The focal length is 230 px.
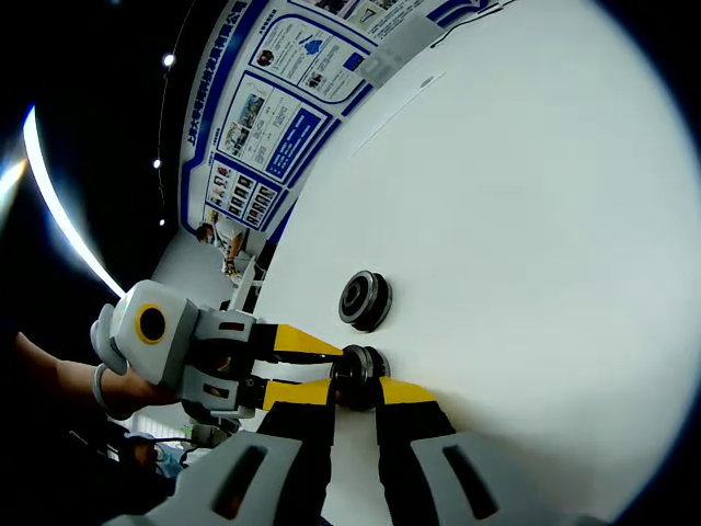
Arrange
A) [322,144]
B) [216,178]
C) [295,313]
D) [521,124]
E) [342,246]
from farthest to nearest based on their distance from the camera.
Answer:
[216,178]
[322,144]
[295,313]
[342,246]
[521,124]

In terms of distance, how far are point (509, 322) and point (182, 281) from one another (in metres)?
4.913

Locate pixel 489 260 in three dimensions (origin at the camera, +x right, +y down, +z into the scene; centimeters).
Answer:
(7.0, -0.6, 10.7)

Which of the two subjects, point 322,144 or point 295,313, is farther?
point 322,144

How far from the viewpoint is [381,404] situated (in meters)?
0.078

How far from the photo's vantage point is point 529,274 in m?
0.084

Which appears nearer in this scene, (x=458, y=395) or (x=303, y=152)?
(x=458, y=395)

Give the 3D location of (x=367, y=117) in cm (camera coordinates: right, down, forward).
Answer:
(3.7, -45.1, 57.7)

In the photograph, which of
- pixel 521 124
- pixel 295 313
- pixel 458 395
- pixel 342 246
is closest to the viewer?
pixel 458 395

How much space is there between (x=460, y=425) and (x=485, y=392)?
19mm

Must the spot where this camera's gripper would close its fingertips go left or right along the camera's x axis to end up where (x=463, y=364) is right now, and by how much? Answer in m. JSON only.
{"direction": "right", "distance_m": 0.047}

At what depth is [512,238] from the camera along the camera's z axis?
0.323 feet

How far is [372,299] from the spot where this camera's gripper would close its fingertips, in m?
0.051

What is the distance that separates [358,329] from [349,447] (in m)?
0.087

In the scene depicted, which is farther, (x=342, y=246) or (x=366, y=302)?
(x=342, y=246)

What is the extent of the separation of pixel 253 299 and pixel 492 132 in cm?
218.1

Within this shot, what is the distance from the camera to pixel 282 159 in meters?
2.393

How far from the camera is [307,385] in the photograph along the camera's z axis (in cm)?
9.4

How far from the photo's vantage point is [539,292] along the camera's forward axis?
76 mm

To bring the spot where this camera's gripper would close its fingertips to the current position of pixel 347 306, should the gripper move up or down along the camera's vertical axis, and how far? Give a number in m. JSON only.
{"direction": "up", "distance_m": 0.036}

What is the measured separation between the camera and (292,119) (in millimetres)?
1946

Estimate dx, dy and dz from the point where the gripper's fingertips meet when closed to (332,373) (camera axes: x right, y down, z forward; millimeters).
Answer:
(-19, 5, 16)

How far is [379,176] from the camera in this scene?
0.286 metres

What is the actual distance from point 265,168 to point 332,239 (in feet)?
8.927

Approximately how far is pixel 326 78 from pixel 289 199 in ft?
5.643

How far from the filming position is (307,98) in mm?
1726

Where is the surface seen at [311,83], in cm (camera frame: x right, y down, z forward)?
(-39.5, -171.3, 158.9)
